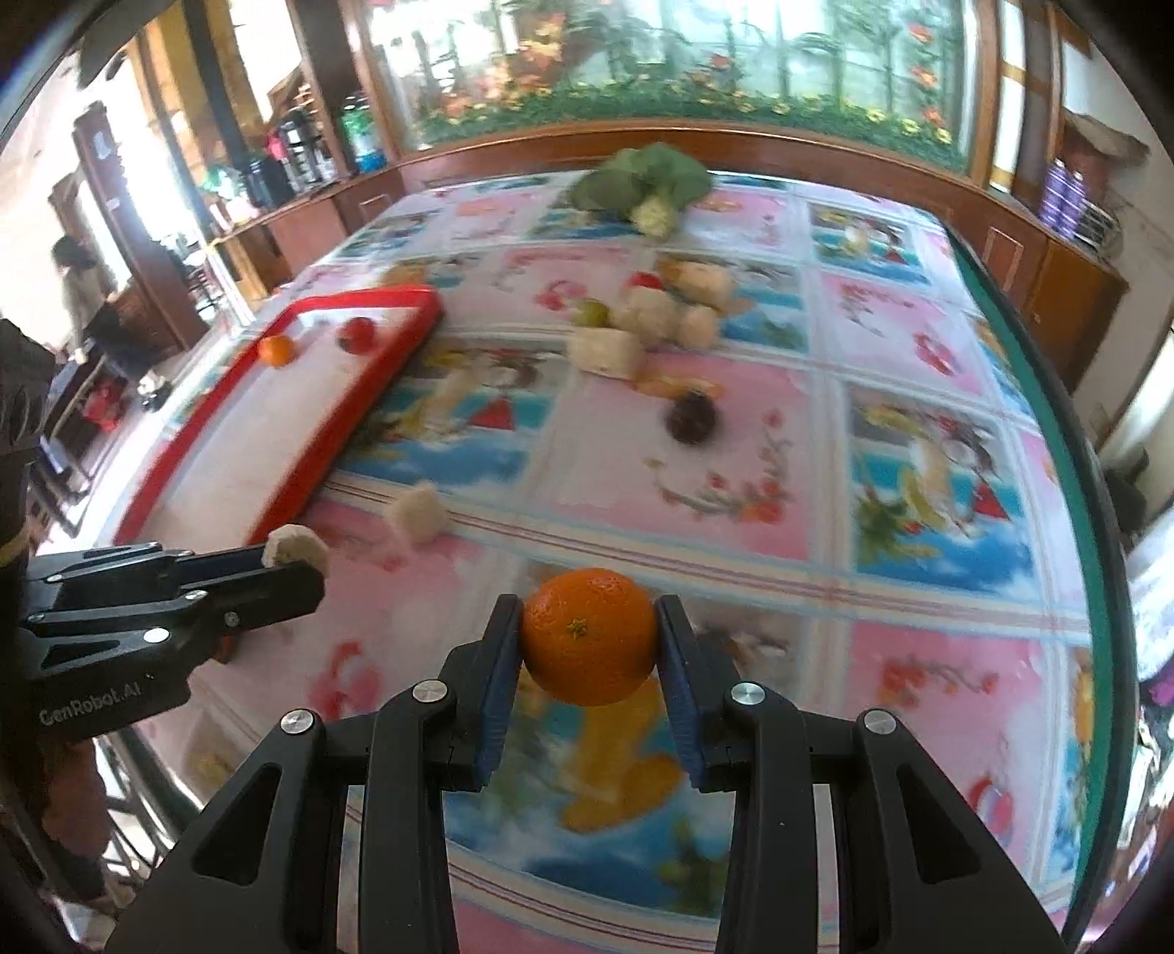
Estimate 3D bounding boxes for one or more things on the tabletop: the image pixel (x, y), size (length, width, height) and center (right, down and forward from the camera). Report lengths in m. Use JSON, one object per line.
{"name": "beige food cube", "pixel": [419, 514], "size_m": [0.028, 0.018, 0.022], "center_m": [-0.078, 0.020, 0.201]}

